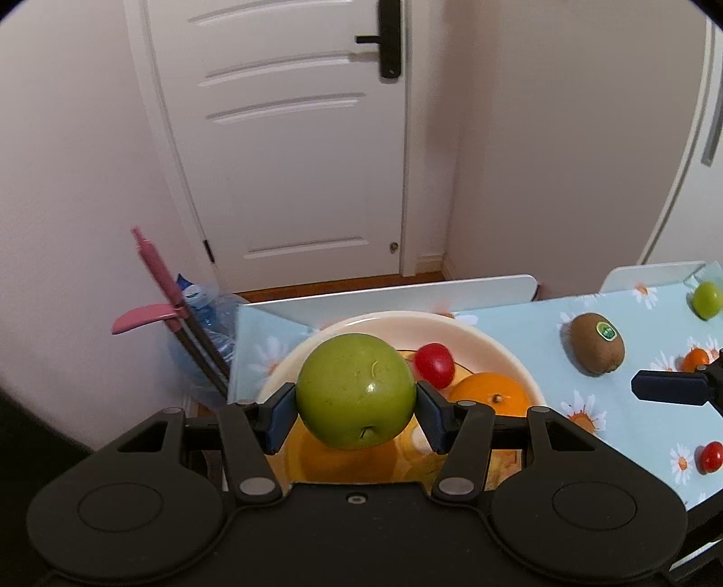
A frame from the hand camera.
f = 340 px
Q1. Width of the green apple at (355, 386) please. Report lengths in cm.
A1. 4.9 centimeters or so.

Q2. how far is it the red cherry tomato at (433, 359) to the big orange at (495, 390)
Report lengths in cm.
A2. I get 5.9 centimeters.

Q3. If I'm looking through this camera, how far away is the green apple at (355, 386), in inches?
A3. I'd say 5.0 inches.

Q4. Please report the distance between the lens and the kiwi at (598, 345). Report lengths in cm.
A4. The kiwi at (598, 345) sits about 23.9 centimeters away.

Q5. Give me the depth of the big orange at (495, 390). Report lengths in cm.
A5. Roughly 19.4 centimeters.

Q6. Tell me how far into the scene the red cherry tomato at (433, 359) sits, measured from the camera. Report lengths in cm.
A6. Approximately 24.2 centimeters.

